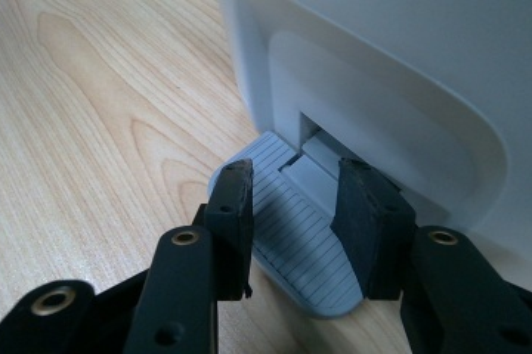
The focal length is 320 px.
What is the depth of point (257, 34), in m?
0.10
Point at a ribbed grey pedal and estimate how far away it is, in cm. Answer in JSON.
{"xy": [299, 254], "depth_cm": 9.9}
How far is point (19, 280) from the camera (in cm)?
12.3
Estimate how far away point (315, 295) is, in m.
0.09
